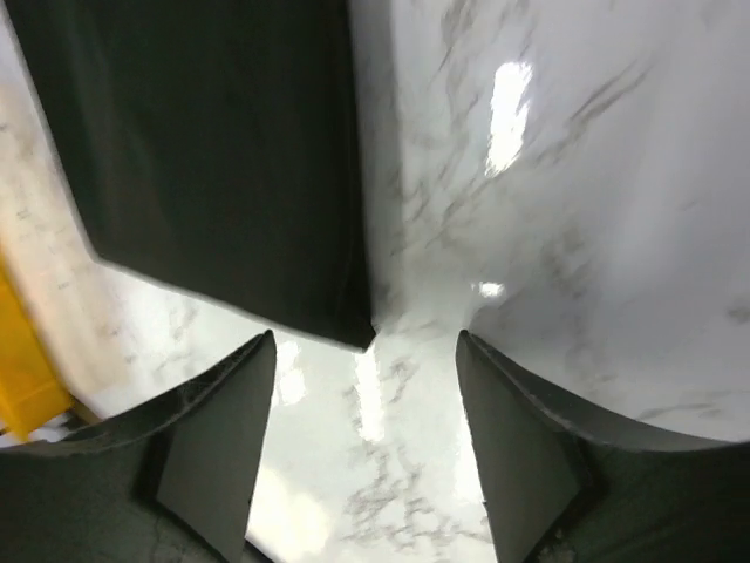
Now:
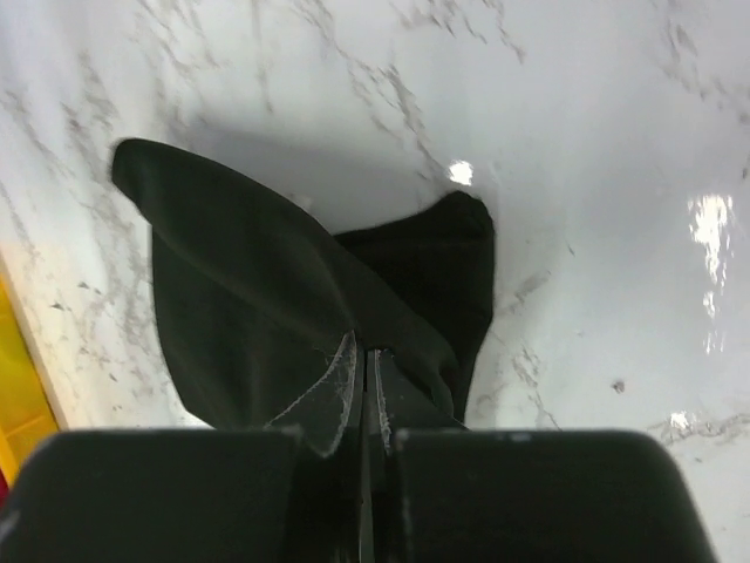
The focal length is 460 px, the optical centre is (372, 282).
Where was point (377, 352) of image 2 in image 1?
on the gripper
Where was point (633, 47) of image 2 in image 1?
out of view
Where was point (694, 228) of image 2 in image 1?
out of view
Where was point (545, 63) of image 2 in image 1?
out of view
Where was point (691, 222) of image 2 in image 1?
out of view
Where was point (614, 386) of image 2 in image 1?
[734, 310]
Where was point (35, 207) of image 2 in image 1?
out of view
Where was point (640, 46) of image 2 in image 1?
out of view
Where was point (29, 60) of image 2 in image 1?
out of view
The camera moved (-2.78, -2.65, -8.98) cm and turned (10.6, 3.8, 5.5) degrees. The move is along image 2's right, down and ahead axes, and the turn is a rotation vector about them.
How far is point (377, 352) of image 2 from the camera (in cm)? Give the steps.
Same point in image 1: it moves with the camera, so can't triangulate
Depth by eye ≈ 12.2 cm
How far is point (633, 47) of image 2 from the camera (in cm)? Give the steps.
Same point in image 1: out of view, so can't triangulate
Depth by eye ≈ 15.4 cm
